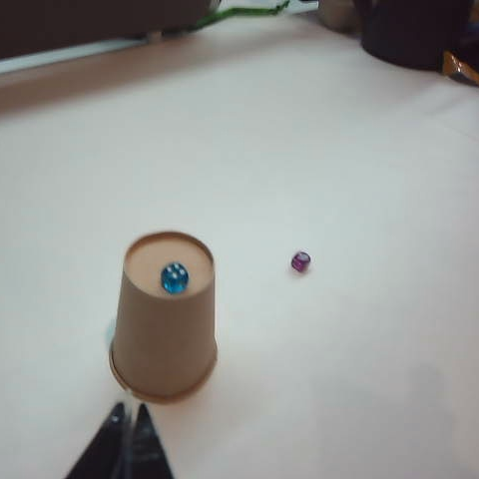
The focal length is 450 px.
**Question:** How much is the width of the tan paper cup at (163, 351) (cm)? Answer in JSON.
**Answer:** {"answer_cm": 5.9}

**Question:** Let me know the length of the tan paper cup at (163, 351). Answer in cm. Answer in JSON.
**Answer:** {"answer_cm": 11.3}

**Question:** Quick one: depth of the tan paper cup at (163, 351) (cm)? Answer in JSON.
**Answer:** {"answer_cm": 27.5}

